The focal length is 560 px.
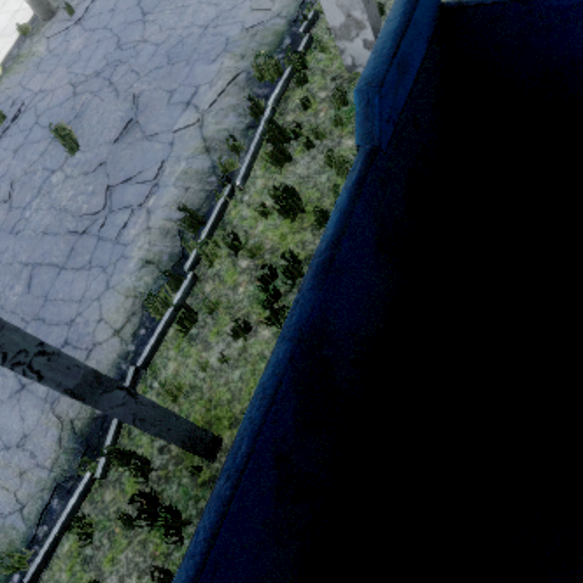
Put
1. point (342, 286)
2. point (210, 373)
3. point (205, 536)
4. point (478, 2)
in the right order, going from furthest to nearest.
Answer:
point (210, 373) > point (478, 2) > point (342, 286) > point (205, 536)

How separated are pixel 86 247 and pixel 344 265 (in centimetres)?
669

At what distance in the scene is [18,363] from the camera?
3.97m

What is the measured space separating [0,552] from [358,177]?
6300 millimetres

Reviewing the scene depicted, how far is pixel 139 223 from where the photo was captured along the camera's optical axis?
8.92 m

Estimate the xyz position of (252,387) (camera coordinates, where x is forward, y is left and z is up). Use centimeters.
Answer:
(673, 50, -118)

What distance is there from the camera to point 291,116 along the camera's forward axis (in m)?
8.72

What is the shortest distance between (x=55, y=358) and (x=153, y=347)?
10.6 ft

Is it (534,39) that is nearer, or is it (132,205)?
(534,39)

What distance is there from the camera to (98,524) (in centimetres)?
662

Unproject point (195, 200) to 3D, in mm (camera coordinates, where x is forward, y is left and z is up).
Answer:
(8666, 1538, 1404)

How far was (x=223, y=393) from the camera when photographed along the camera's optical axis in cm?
685

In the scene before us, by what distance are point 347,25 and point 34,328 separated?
655 cm

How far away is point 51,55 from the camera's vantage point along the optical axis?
12.9 metres

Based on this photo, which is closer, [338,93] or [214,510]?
[214,510]

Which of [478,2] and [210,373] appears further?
[210,373]

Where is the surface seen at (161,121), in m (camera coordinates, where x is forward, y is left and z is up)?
(9.93, 2.36, 3.02)

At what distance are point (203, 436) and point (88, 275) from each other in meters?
3.98

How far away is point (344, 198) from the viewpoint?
3.71 metres

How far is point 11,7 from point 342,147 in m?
12.6

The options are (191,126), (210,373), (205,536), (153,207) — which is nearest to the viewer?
(205,536)

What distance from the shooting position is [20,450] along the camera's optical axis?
7.54 metres

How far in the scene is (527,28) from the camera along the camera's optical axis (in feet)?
13.4
